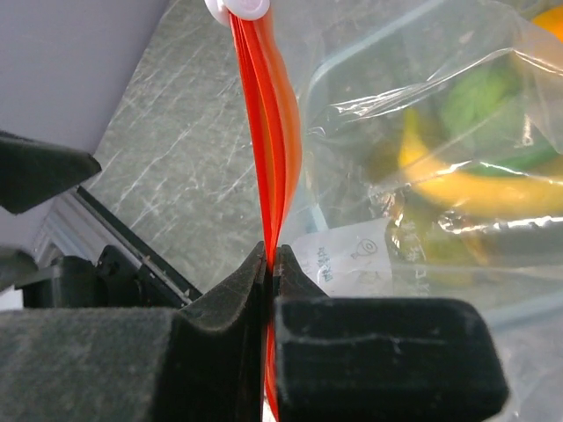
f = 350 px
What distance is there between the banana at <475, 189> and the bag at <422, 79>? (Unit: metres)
0.099 metres

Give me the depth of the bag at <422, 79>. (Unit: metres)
0.280 metres

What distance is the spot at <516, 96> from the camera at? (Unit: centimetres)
26.8 centimetres

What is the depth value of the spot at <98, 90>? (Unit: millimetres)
618 millimetres

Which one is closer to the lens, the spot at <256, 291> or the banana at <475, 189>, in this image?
the spot at <256, 291>

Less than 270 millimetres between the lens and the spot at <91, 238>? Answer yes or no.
no

